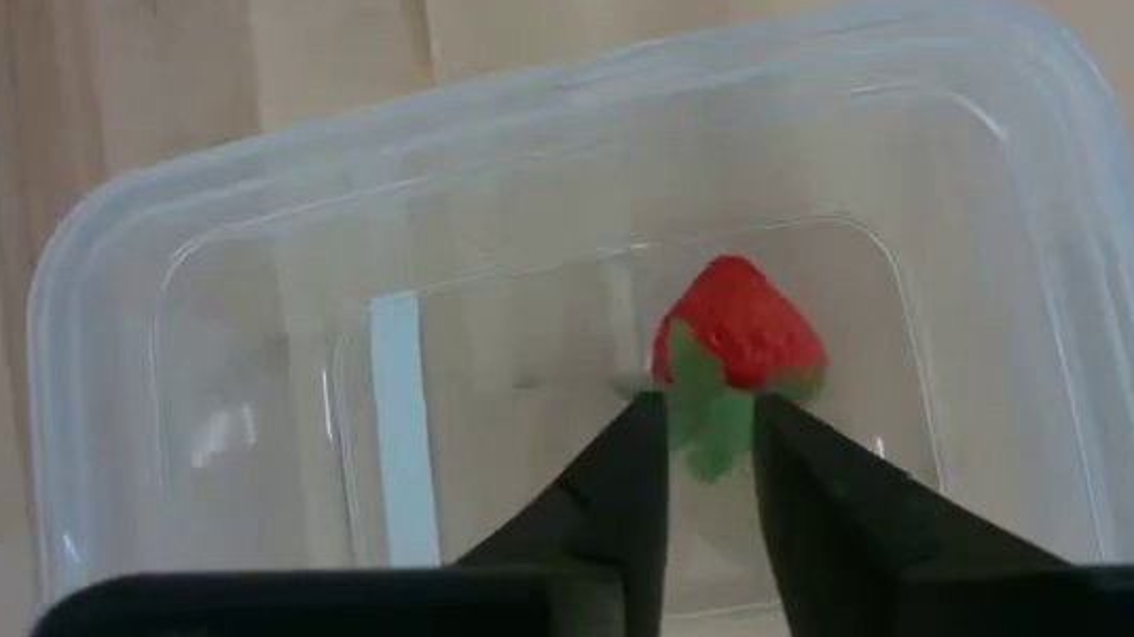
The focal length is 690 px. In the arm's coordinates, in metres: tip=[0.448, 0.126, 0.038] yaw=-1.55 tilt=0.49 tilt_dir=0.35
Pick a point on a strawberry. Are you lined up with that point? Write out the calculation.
Strawberry: pixel (737, 339)
Spot straight below the gripper: (733, 417)
Error right in the picture: about 0.000 m
Error up in the picture: about 0.014 m
Picture right, in the arm's axes = (cos(yaw), sin(yaw)) = (cos(-1.55), sin(-1.55)) = (0.021, -1.000)
Picture up, in the arm's axes = (-sin(yaw), cos(yaw)) = (1.000, 0.021)
Move = error right * picture right + error up * picture up = 0.000 * (0.021, -1.000) + 0.014 * (1.000, 0.021) = (0.014, 0.000) m
Target = tip + move = (0.448, 0.126) + (0.014, 0.000) = (0.462, 0.126) m
Distance to move = sqrt(0.014^2 + 0.000^2) = 0.014 m
Lined up (within 0.02 m)? 0.014 < 0.02, so yes
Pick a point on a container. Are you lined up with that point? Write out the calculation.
Container: pixel (352, 299)
Spot straight below the gripper: (733, 417)
Error right in the picture: about -0.093 m
Error up in the picture: about 0.025 m
Picture right, in the arm's axes = (cos(yaw), sin(yaw)) = (cos(-1.55), sin(-1.55)) = (0.021, -1.000)
Picture up, in the arm's axes = (-sin(yaw), cos(yaw)) = (1.000, 0.021)
Move = error right * picture right + error up * picture up = -0.093 * (0.021, -1.000) + 0.025 * (1.000, 0.021) = (0.023, 0.094) m
Target = tip + move = (0.448, 0.126) + (0.023, 0.094) = (0.471, 0.220) m
Distance to move = sqrt(0.023^2 + 0.094^2) = 0.097 m
Lined up (within 0.02 m)? 0.097 >= 0.02, so no
